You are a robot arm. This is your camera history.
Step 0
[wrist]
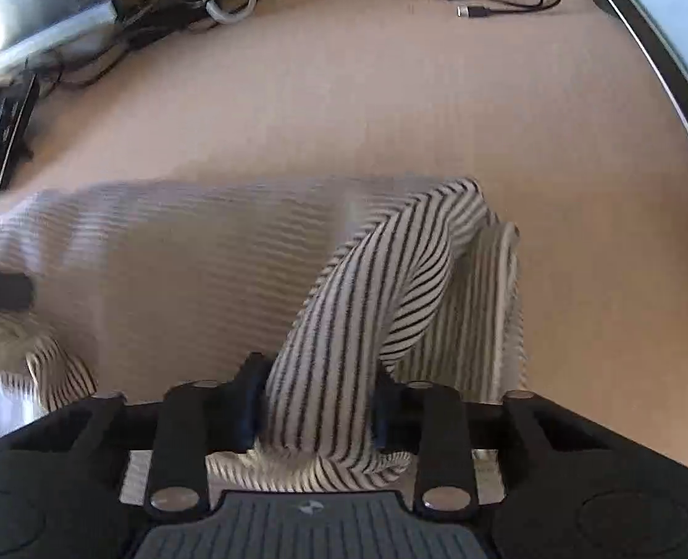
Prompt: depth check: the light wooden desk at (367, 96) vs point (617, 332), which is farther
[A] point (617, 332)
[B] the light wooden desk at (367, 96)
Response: B

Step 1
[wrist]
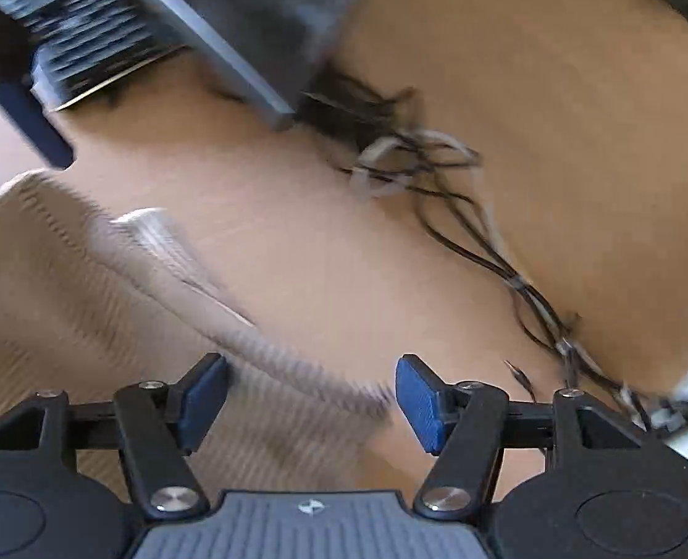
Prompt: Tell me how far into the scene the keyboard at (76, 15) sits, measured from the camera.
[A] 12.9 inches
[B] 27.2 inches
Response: A

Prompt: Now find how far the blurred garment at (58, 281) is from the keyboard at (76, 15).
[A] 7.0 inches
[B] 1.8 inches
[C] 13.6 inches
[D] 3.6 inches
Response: C

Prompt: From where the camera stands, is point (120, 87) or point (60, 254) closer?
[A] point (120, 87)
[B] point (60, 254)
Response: B

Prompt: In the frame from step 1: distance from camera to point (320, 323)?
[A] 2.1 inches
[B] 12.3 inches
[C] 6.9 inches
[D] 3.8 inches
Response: B

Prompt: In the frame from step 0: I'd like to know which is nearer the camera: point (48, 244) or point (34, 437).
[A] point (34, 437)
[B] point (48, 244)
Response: A

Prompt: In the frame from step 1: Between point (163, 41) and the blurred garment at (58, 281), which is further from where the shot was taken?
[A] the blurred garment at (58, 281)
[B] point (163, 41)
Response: B

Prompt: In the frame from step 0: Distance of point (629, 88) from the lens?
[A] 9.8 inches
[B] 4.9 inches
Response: A

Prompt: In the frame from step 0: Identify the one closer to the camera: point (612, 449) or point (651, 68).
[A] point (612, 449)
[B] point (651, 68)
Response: A

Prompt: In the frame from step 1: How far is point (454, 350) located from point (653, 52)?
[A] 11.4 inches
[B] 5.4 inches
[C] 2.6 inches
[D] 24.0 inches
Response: A

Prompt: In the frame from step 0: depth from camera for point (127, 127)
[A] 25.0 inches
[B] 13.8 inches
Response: B

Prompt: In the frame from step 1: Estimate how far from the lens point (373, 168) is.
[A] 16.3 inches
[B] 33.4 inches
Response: A

